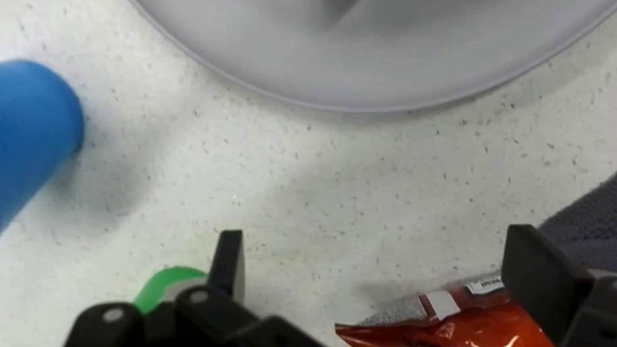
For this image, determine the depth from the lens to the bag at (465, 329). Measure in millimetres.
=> 245
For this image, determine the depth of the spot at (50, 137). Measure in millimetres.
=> 226
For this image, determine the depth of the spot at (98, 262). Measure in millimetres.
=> 308
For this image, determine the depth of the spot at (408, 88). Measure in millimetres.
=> 230
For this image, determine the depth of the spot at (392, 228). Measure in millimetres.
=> 279
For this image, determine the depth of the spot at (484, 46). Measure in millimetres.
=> 223
